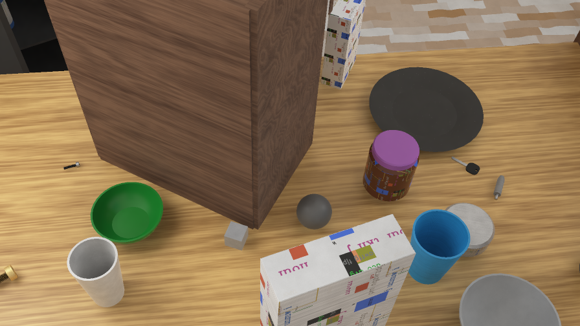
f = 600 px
estimated depth of the key at pixel (469, 166) (millimetres): 1056
the jar at pixel (391, 165) camera depth (millimetres): 930
range to the plate at pixel (427, 108) (millimetres): 1135
the plug at pixel (498, 187) distance from viewpoint (millimetres): 1020
the key at pixel (469, 166) to the plate at pixel (427, 108) dist (millimetres): 146
range to pixel (450, 144) (millimetres): 1070
